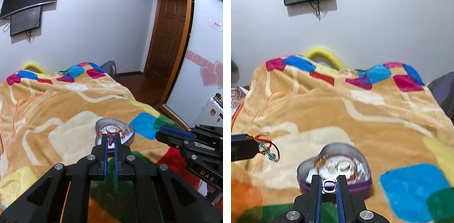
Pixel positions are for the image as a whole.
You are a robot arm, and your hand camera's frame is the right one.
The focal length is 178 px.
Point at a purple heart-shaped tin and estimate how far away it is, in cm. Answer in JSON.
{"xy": [361, 187], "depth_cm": 21.0}
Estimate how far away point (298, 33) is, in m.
1.313
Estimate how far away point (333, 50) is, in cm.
136.3
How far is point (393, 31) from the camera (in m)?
1.146
